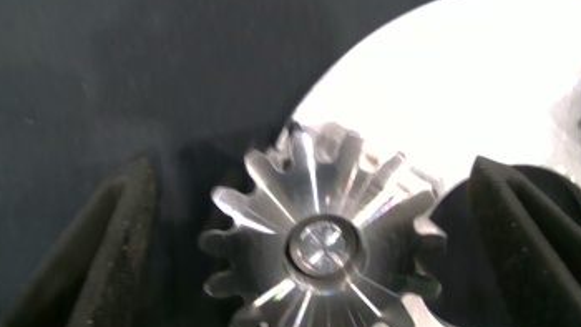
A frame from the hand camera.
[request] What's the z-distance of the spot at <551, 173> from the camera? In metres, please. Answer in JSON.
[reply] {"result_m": 0.143}
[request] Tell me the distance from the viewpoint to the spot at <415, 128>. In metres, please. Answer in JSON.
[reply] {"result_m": 0.138}
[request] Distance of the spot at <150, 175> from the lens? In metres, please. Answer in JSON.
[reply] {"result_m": 0.119}
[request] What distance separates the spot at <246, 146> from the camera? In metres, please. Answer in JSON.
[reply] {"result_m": 0.142}
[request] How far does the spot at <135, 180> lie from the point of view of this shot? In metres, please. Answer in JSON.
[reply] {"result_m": 0.113}
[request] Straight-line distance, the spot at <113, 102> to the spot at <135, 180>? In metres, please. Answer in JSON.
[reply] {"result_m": 0.034}
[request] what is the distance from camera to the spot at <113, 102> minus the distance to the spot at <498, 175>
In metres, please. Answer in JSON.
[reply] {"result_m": 0.021}
